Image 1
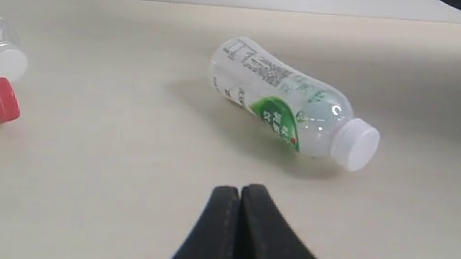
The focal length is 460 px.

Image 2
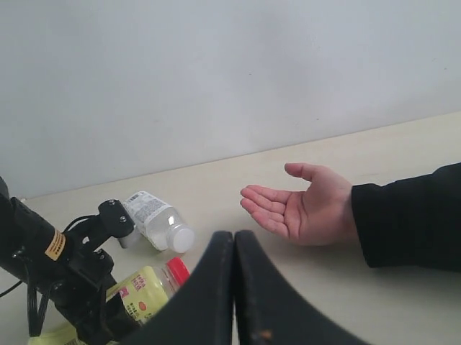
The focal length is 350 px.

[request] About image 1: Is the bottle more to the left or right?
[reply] right
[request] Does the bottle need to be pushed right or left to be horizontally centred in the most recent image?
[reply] right
